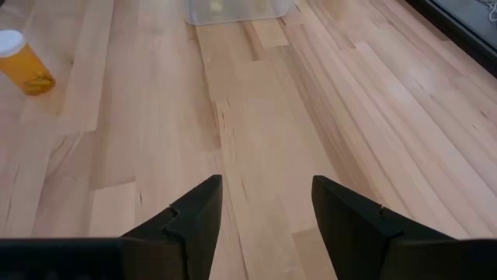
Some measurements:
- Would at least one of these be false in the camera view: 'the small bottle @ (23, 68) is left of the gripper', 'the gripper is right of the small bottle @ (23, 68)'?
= no
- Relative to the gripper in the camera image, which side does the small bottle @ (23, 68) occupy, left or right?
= left
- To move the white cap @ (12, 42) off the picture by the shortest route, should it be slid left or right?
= left
